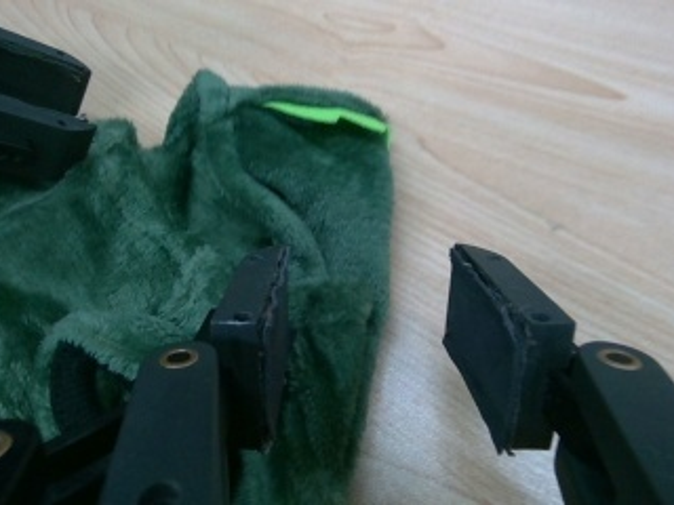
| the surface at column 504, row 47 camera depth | 18.8 cm |
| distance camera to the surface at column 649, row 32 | 18.0 cm |
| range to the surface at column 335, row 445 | 8.7 cm |
